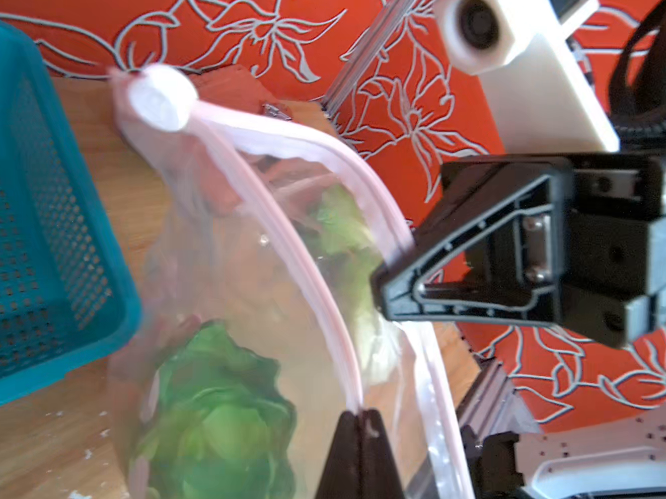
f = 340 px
Q: Which is nearest the camera out of pixel (89, 55) and pixel (402, 319)?
A: pixel (402, 319)
Q: How far away from the viewer does pixel (68, 286) sit?
A: roughly 36.6 cm
Q: Find the real distance, not the image one, between pixel (93, 79) and pixel (264, 58).
A: roughly 28.7 cm
Q: What is the depth value of pixel (641, 405)?
A: roughly 59.2 cm
Q: Calculate the distance from pixel (68, 286) to pixel (402, 319).
A: roughly 37.6 cm
Q: what depth is pixel (518, 381) at
A: roughly 74.0 cm
Q: Work out whether pixel (93, 79) or pixel (264, 58) is the more distant one.
A: pixel (264, 58)
